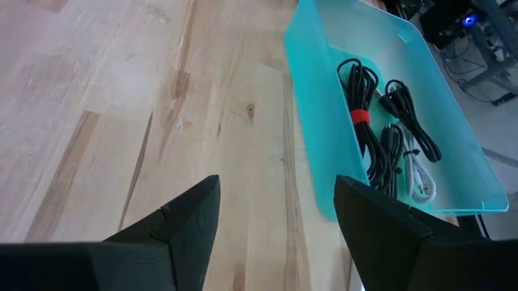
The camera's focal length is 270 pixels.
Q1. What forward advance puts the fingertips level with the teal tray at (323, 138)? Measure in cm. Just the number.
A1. 12.1

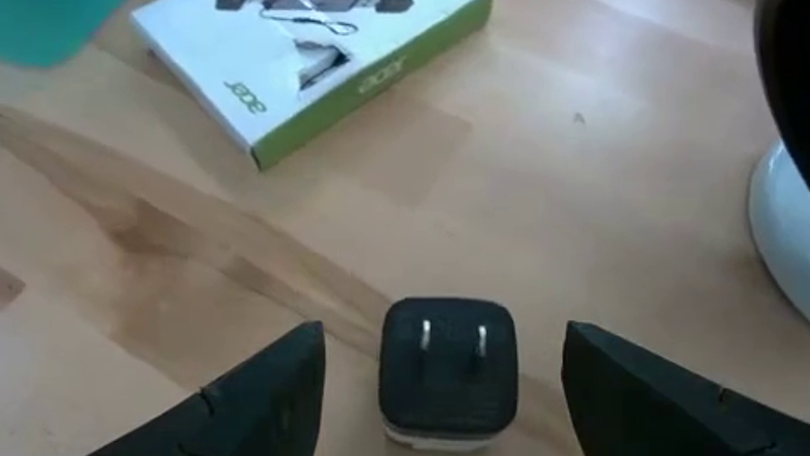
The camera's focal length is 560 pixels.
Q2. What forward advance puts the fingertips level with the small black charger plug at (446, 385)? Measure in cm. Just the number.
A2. 0.8

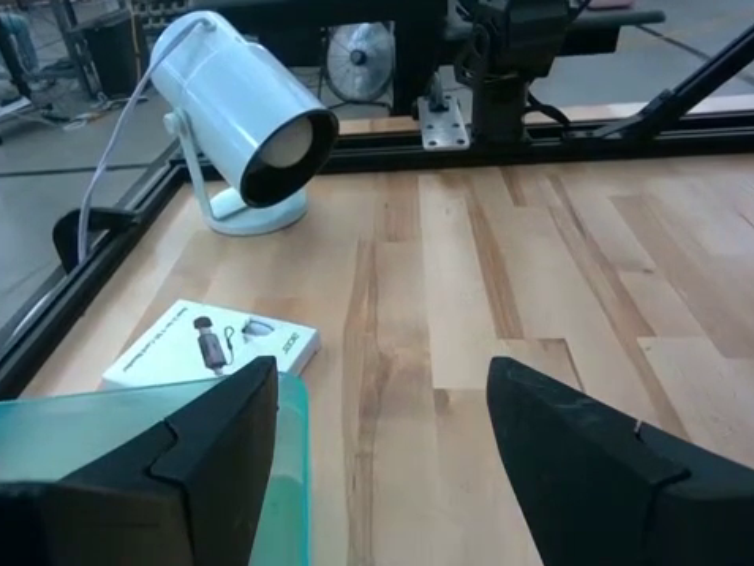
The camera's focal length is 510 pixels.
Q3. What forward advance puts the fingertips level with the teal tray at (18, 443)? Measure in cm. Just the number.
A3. 11.4

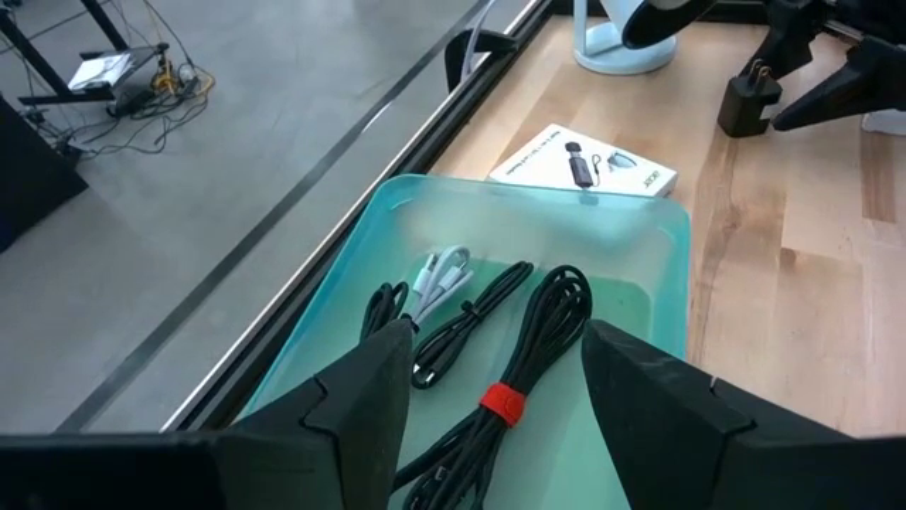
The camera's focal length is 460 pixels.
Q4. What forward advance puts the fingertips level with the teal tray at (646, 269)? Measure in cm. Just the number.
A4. 18.3

